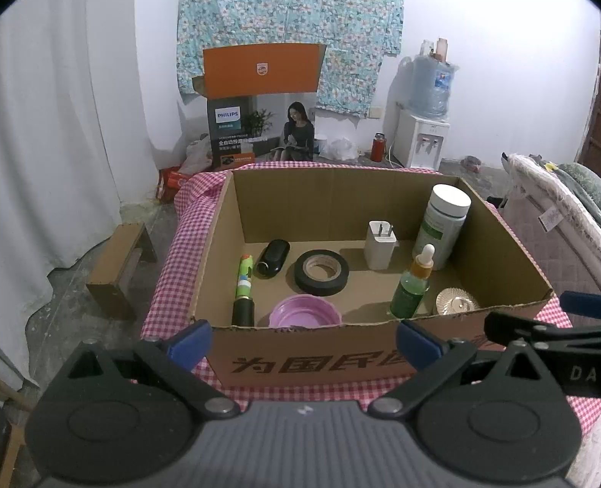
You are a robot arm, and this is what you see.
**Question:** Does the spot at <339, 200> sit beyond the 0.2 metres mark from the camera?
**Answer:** Yes

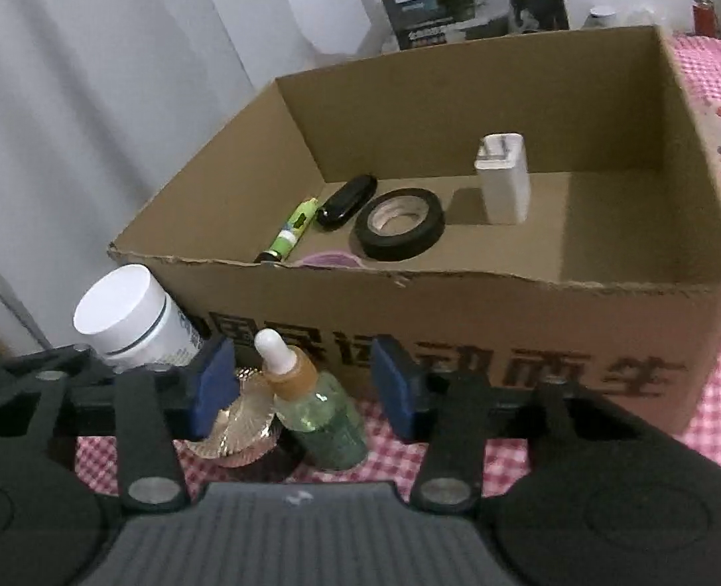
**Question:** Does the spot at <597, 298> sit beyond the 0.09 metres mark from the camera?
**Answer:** Yes

